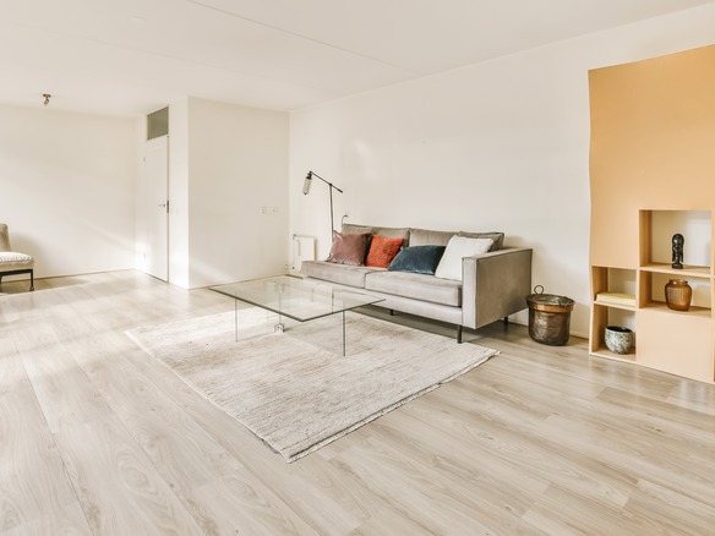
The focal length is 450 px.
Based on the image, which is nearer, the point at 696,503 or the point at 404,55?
the point at 696,503

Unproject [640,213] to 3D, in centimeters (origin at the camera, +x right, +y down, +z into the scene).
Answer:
(200, -38, 324)

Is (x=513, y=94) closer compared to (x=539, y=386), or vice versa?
(x=539, y=386)

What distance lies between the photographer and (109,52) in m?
4.01

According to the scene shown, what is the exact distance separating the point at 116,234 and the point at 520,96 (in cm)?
631

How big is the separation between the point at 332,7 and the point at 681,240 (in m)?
2.90

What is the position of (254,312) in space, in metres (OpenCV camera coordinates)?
(-1.07, 0.46, 4.67)

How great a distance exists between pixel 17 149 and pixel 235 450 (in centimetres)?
637

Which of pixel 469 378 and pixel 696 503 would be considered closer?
pixel 696 503

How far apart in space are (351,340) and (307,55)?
2619 mm

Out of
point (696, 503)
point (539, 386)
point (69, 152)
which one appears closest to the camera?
point (696, 503)

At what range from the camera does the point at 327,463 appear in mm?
2033

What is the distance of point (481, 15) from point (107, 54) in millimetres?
3259

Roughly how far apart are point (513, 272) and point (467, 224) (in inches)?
34.0

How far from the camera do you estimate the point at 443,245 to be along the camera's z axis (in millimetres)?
4519

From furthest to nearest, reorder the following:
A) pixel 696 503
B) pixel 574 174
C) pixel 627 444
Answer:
pixel 574 174 > pixel 627 444 > pixel 696 503

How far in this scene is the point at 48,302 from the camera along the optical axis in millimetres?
5075

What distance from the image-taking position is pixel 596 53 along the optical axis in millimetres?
3657

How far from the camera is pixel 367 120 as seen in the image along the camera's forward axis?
5.55 metres

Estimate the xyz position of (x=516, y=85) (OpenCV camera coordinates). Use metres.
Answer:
(1.44, -1.66, 4.15)

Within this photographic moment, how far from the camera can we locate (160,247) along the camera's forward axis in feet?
21.5

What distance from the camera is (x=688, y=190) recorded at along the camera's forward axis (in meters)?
2.99

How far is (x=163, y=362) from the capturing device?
3231mm
